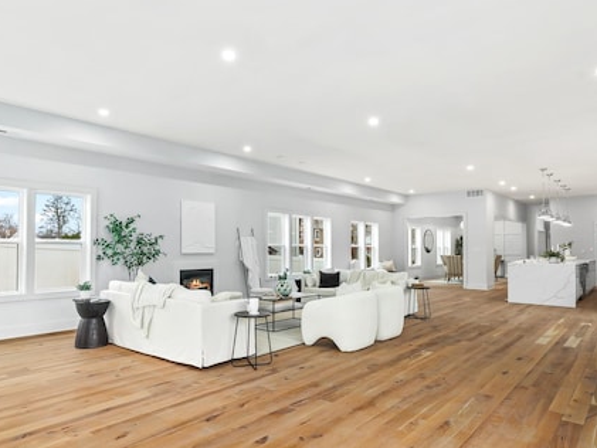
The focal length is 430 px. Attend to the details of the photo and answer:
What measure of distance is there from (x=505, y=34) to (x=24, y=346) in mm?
5989

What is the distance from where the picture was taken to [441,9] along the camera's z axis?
307 centimetres

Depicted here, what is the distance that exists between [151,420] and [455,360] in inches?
131

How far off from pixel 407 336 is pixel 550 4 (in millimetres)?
4229

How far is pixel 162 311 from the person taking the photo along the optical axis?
180 inches

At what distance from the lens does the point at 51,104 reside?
4.79 m

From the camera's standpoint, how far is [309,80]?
4268 millimetres

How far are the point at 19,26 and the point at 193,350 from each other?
316 centimetres

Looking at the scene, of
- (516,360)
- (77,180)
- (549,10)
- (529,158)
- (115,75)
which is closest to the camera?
(549,10)

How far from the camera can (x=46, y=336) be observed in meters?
5.52

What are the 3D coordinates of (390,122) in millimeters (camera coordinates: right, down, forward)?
(1184, -1317, 5737)

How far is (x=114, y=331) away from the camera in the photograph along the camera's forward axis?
17.2 ft

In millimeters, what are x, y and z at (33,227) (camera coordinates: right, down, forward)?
(-3648, 49, 5573)

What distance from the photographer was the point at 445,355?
4.99m

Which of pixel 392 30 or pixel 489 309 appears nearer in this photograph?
pixel 392 30

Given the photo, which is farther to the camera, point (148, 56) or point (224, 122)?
point (224, 122)

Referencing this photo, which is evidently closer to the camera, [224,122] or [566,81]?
[566,81]

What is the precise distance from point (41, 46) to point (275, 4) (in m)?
2.02

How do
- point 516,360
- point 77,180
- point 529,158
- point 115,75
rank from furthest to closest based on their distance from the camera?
point 529,158
point 77,180
point 516,360
point 115,75

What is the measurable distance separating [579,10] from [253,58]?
7.84 feet

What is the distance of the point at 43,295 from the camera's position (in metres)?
5.60

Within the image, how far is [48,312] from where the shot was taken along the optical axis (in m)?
5.66

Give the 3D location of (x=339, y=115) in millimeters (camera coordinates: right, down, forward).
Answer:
(492, -1340, 5399)
